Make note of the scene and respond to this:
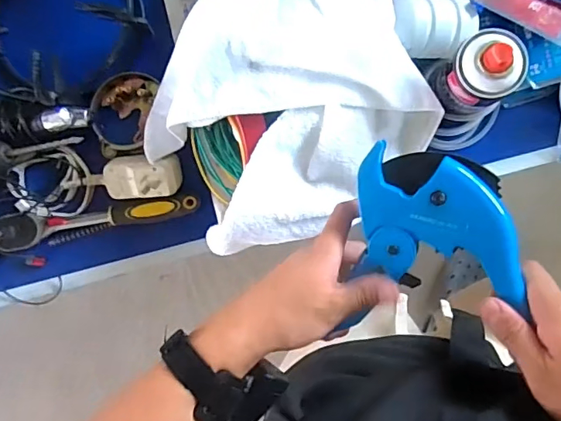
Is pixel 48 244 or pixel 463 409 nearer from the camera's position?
pixel 463 409

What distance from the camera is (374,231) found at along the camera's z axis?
1.234 ft

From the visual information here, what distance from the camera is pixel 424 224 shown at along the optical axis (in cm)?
36.2

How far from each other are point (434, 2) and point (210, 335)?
416 millimetres

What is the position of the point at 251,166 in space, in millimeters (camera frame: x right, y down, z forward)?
(-29, -44, 494)

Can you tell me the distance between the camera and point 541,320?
0.331m

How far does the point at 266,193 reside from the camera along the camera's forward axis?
49.8 centimetres

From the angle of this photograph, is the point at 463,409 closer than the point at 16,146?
Yes

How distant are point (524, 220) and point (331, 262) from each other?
1042 millimetres

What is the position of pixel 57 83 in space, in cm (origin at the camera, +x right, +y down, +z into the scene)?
(-25.0, -14.4, 56.1)

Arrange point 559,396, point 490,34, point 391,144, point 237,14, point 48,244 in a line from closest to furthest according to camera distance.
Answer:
point 559,396 → point 490,34 → point 237,14 → point 391,144 → point 48,244

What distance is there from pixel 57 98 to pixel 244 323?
0.355 meters

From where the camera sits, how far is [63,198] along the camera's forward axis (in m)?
0.614

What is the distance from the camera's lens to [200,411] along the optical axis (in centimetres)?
34.9

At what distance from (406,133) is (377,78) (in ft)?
0.238

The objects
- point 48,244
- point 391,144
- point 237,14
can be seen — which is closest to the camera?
point 237,14

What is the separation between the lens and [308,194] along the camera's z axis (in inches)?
20.00

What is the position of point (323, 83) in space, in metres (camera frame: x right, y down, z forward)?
(0.043, -0.126, 0.480)

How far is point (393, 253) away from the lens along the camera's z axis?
1.212 feet

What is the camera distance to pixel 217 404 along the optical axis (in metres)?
0.352

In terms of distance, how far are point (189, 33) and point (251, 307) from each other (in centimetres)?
29.3

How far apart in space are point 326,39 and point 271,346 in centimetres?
29.4

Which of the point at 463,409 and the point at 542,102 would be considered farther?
the point at 542,102
